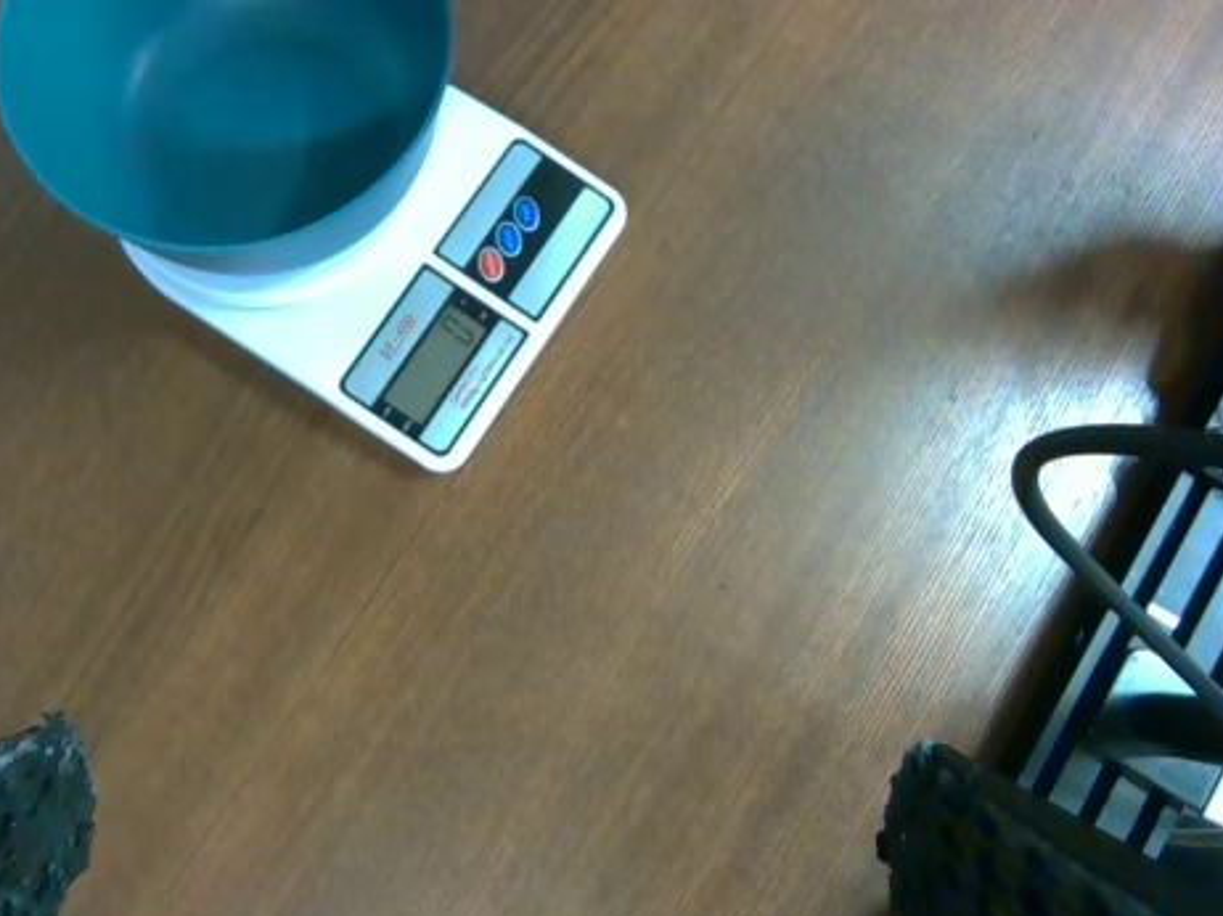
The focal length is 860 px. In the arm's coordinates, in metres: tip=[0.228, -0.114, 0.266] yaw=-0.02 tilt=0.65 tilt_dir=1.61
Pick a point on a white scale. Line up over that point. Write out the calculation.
White scale: pixel (406, 326)
Going straight down, the gripper lands at: (526, 684)
Error right in the image ~ -0.053 m
Error up in the image ~ 0.152 m
Image right, in the arm's axes = (cos(yaw), sin(yaw)) = (cos(-0.02), sin(-0.02)) = (1.000, -0.020)
Image up, in the arm's axes = (-sin(yaw), cos(yaw)) = (0.020, 1.000)
Move = error right * image right + error up * image up = -0.053 * (1.000, -0.020) + 0.152 * (0.020, 1.000) = (-0.050, 0.153) m
Target = tip + move = (0.228, -0.114) + (-0.050, 0.153) = (0.178, 0.039) m
Length of the move = sqrt((-0.050)**2 + 0.153**2) = 0.161 m
Lined up before moving (within 0.02 m)? 0.161 >= 0.02, so no
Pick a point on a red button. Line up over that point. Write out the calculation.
Red button: pixel (493, 266)
Going straight down, the gripper lands at: (526, 684)
Error right in the image ~ -0.016 m
Error up in the image ~ 0.182 m
Image right, in the arm's axes = (cos(yaw), sin(yaw)) = (cos(-0.02), sin(-0.02)) = (1.000, -0.020)
Image up, in the arm's axes = (-sin(yaw), cos(yaw)) = (0.020, 1.000)
Move = error right * image right + error up * image up = -0.016 * (1.000, -0.020) + 0.182 * (0.020, 1.000) = (-0.012, 0.182) m
Target = tip + move = (0.228, -0.114) + (-0.012, 0.182) = (0.216, 0.068) m
Length of the move = sqrt((-0.012)**2 + 0.182**2) = 0.182 m
Lined up before moving (within 0.02 m)? 0.182 >= 0.02, so no
